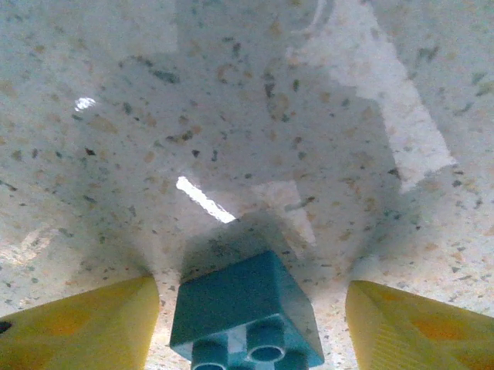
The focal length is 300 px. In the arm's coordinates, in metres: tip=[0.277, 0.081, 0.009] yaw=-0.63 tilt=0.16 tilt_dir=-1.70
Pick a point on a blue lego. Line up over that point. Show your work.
Blue lego: pixel (243, 301)
Going straight down, the gripper lands at: (251, 294)
Offset right in the image ≈ -0.003 m
Offset up in the image ≈ 0.014 m (as if seen from straight overhead; perspective puts the point's pixel below the landing spot)
Image right, in the arm's axes = (cos(yaw), sin(yaw)) = (cos(-0.63), sin(-0.63)) = (0.808, -0.589)
Image up, in the arm's axes = (-sin(yaw), cos(yaw)) = (0.589, 0.808)
Move = offset right × image right + offset up × image up = -0.003 × (0.808, -0.589) + 0.014 × (0.589, 0.808) = (0.006, 0.013) m
Target = tip + move = (0.277, 0.081) + (0.006, 0.013) = (0.283, 0.094) m
Length of the move = √(0.006² + 0.013²) = 0.014 m
Already lined up (within 0.02 m)? 0.014 < 0.02, so yes
